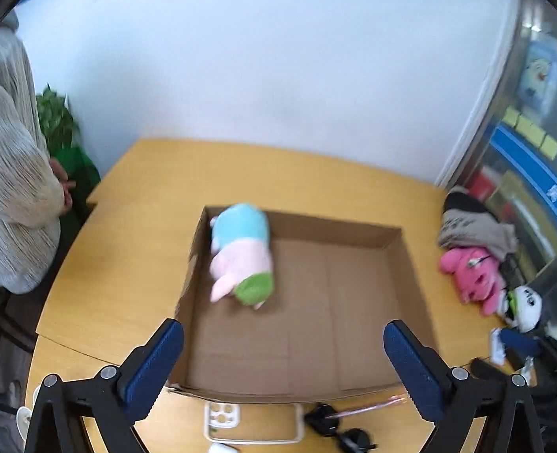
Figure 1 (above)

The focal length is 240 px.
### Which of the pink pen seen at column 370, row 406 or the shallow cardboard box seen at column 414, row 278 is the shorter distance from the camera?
The pink pen is nearer the lens.

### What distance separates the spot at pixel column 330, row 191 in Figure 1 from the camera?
It's about 72.3 cm away.

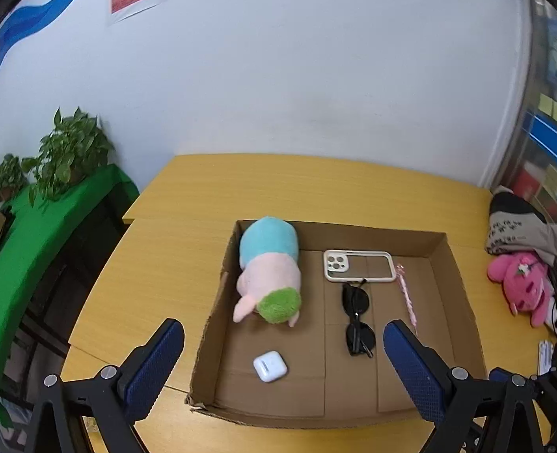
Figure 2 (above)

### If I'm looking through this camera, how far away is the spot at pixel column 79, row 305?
It's about 86.9 cm away.

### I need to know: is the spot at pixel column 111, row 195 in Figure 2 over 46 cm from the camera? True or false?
True

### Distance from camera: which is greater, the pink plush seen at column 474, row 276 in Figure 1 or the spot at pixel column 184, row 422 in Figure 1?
The pink plush seen at column 474, row 276 in Figure 1 is further.

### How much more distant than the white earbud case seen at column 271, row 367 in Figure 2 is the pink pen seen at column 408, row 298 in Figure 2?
Something like 9.2 cm.

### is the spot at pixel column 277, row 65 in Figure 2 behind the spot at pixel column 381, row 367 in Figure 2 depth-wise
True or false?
True

